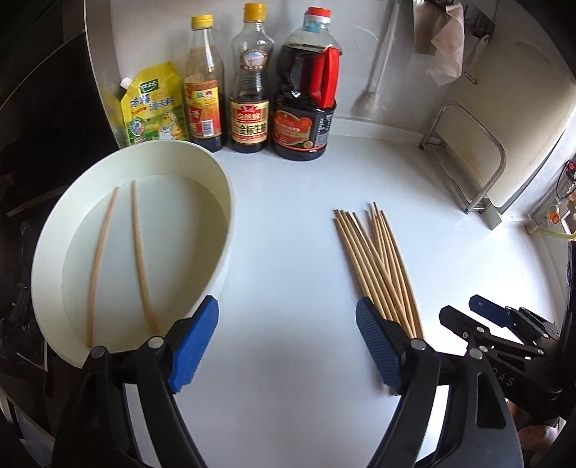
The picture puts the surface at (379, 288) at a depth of 0.240 m.
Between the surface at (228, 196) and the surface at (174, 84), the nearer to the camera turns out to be the surface at (228, 196).
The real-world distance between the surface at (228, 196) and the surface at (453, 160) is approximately 0.550 m.
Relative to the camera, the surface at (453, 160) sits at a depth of 0.417 m.
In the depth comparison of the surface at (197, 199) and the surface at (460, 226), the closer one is the surface at (197, 199).
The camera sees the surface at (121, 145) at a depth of 0.286 m.
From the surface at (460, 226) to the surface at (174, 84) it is 0.582 m.
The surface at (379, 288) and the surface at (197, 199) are 0.250 m apart.
